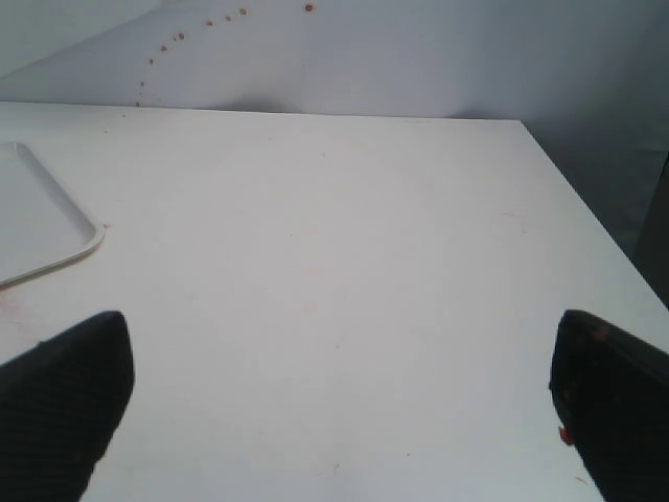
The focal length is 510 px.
### Farther one, the point at column 152, row 133 or the point at column 143, row 445?
point at column 152, row 133

### Tell which is farther away: the point at column 221, row 99 or the point at column 319, row 328.
point at column 221, row 99

### How far from the camera would you say the point at column 331, row 418 is? In inches, please.
12.1

### How far back from the lens is the point at column 353, row 226? In inches, please.
18.9

### Find the depth of the point at column 418, row 408. In inches, please.
12.5

### What's the as-the-crow-flies distance from the point at column 319, row 328 to the point at column 353, row 226? In inches, please.
5.4

